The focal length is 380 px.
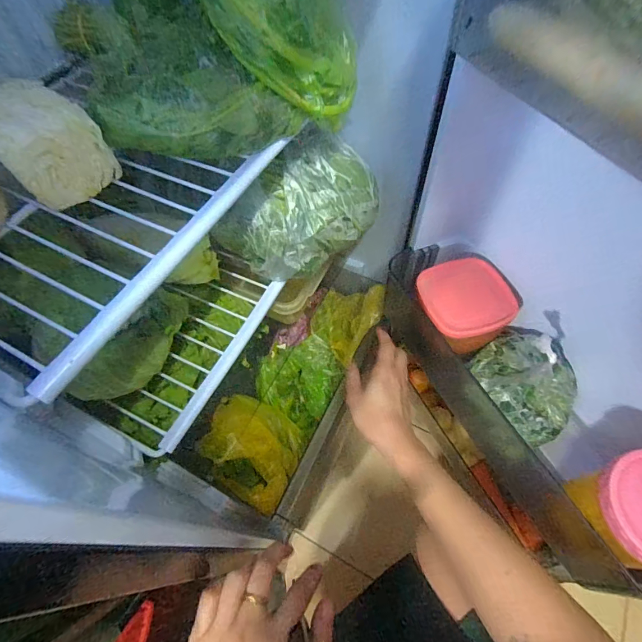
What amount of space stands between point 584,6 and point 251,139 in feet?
0.753

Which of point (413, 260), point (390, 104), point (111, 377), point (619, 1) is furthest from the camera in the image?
point (413, 260)

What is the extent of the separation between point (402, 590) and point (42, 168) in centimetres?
57.9

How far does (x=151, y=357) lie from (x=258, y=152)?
21.4cm

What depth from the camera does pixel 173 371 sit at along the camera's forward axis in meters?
0.450

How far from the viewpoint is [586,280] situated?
0.376 m

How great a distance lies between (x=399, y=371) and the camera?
1.536 ft

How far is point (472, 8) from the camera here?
0.248 metres

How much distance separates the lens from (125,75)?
1.200 ft

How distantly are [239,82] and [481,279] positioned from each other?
1.101ft

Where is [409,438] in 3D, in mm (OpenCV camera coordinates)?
(97, 128, 416)

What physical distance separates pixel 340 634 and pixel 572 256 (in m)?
0.516

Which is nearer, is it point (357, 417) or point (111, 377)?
point (111, 377)

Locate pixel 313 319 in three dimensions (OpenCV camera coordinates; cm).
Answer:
(-1.4, -0.3, 69.9)

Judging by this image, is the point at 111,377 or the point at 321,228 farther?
the point at 321,228

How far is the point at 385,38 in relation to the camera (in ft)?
1.233

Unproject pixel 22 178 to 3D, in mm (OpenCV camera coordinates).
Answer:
(-214, -102, 271)

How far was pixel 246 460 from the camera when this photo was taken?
0.520m

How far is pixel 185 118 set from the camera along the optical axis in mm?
295

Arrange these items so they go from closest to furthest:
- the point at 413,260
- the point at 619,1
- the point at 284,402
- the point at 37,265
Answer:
the point at 619,1 → the point at 37,265 → the point at 413,260 → the point at 284,402

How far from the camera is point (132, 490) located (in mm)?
347

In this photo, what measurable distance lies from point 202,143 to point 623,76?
10.96 inches

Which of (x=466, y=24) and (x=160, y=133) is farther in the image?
(x=160, y=133)
